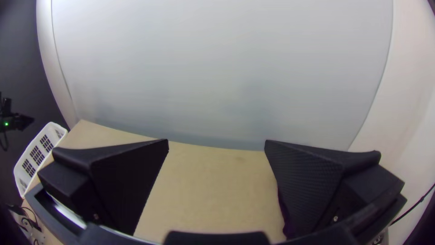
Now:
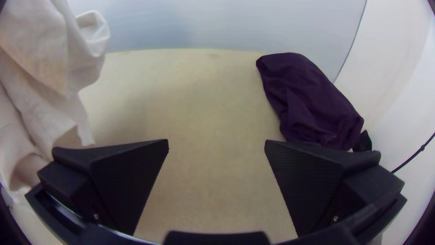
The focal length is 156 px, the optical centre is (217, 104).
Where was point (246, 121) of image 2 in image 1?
[261, 223]
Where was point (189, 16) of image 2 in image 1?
[218, 110]
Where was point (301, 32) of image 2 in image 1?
[318, 120]
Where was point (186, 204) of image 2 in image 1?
out of view
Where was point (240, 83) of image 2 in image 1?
[260, 190]
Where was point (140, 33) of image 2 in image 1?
[171, 117]
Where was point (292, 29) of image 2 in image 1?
[311, 118]
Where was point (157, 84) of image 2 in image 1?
[194, 188]
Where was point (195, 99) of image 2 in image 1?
[226, 205]
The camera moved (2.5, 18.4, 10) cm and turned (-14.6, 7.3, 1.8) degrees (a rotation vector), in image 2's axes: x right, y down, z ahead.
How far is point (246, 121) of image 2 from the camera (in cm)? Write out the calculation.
Same point in image 1: (261, 223)
Lens distortion: too large to triangulate
Depth by eye ≈ 27.6 cm
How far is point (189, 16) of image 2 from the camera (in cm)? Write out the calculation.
Same point in image 1: (218, 110)
Lens distortion: too large to triangulate
Depth by eye ≈ 48.3 cm
